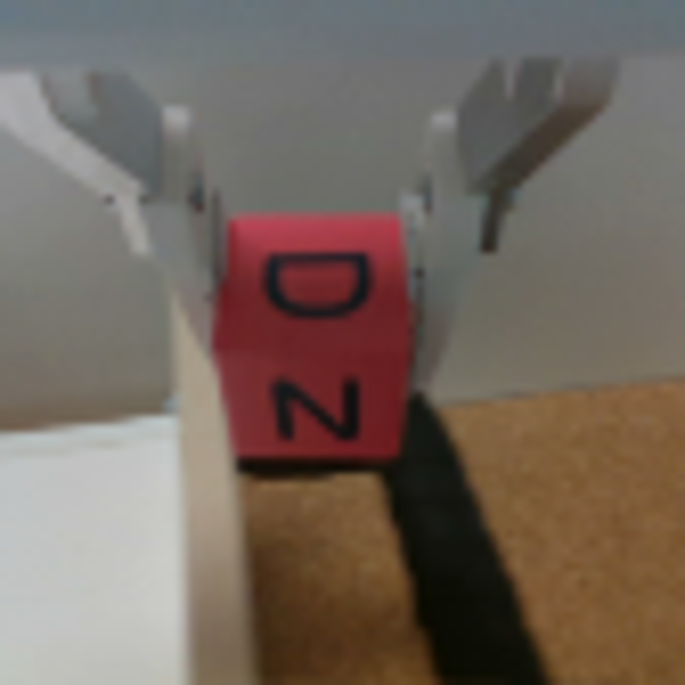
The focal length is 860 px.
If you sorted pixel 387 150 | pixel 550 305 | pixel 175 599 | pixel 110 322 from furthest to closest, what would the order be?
pixel 550 305 > pixel 387 150 > pixel 110 322 > pixel 175 599

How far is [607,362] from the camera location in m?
0.570

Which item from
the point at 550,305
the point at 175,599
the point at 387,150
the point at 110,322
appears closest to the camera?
the point at 175,599

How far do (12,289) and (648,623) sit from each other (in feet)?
1.162

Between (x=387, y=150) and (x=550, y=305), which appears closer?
(x=387, y=150)

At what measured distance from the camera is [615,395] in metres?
0.587

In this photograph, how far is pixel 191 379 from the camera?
31.1 cm

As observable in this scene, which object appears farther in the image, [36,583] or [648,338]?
[648,338]

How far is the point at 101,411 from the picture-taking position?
15.89 inches

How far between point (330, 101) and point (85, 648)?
0.274m

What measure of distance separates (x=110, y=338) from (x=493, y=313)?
0.241m

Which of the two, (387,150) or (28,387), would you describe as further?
(387,150)

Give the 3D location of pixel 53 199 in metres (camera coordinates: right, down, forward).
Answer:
(-0.119, -0.058, 0.346)

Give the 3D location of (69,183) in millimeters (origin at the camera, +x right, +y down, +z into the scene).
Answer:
(-112, -64, 342)

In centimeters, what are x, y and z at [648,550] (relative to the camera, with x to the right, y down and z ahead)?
(16.9, 11.8, 49.1)

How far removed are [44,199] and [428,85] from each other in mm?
195

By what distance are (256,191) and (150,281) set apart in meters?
0.102

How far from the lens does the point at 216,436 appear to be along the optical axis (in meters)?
0.290

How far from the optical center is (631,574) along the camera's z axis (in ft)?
1.567

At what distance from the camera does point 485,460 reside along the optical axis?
542 mm

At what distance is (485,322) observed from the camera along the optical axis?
20.80 inches

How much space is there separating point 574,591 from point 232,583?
0.920ft

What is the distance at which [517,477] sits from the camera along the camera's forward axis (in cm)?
53.2
